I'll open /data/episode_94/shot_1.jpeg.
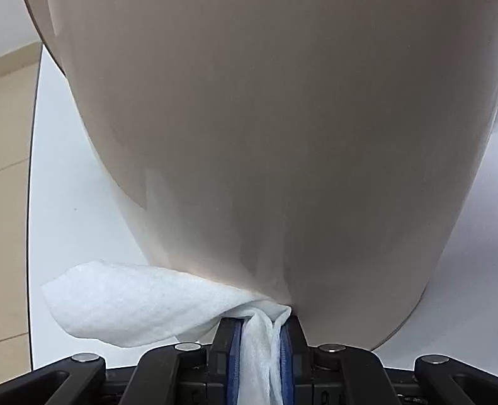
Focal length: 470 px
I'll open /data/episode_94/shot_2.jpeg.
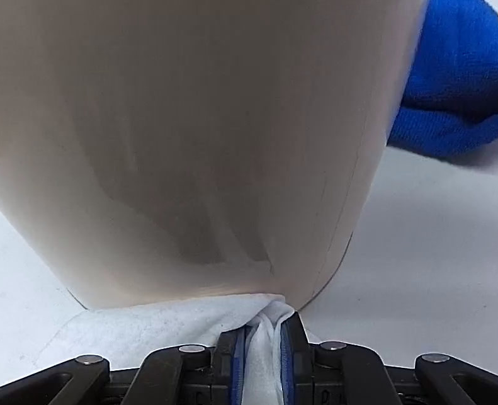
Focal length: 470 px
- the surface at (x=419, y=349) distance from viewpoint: 8.0 inches
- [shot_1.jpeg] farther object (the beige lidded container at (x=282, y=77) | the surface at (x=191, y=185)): the surface at (x=191, y=185)
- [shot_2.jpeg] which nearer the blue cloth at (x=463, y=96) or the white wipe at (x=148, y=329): the white wipe
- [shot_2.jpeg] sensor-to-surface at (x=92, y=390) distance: 3.2 inches
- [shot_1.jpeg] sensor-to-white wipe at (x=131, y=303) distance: 5.6 inches
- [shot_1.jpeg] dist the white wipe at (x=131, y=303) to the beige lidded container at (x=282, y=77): 3.3 inches
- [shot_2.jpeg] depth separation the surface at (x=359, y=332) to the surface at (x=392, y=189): 1.7 inches
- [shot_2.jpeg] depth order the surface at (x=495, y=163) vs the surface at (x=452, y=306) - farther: the surface at (x=495, y=163)
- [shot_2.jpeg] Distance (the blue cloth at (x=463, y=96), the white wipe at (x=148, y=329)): 8.2 inches
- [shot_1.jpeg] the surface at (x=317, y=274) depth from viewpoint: 5.7 inches
